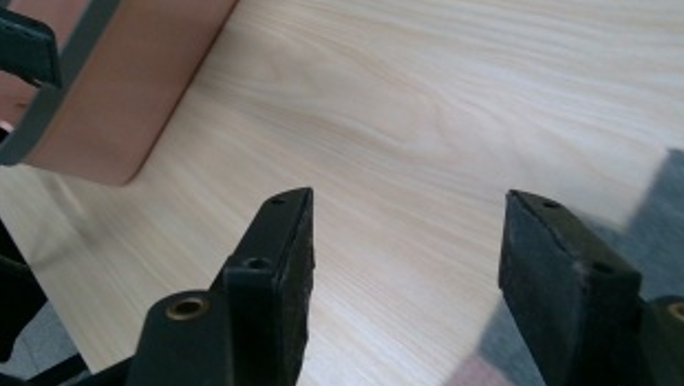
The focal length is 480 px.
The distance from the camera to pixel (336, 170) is 10.4 inches.
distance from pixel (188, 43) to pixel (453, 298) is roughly 10.6 inches
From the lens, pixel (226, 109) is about 13.3 inches away.
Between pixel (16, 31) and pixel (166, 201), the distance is 6.7 inches.
